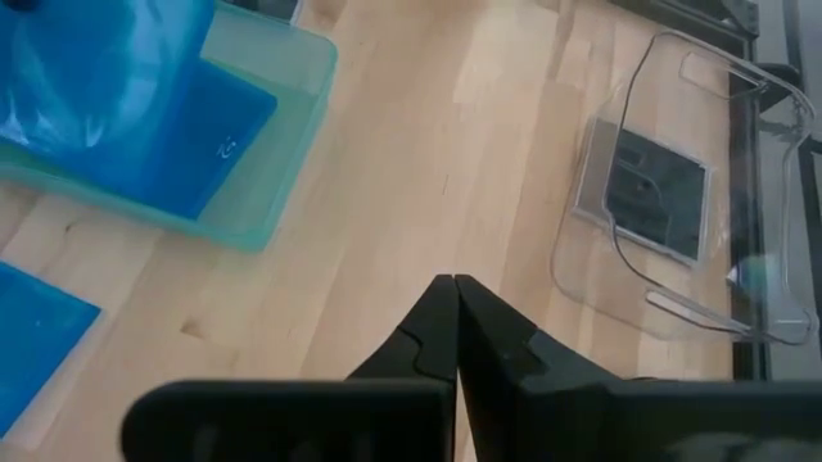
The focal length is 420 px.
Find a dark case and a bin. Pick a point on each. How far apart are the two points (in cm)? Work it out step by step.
Dark case: pixel (656, 193), depth ≈ 44.4 cm
Bin: pixel (668, 220), depth ≈ 43.5 cm
Offset in the image plane ≈ 3.0 cm
Depth offset = 44.4 - 43.5 = 0.9 cm
Total distance = sqrt(offset in the image plane^2 + depth offset^2) = sqrt(3.0^2 + 0.9^2) = 3.1 cm
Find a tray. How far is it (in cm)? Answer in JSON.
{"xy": [276, 167], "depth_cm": 36.6}
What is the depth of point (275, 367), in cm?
31.3
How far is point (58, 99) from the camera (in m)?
0.32
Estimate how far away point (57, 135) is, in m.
0.32
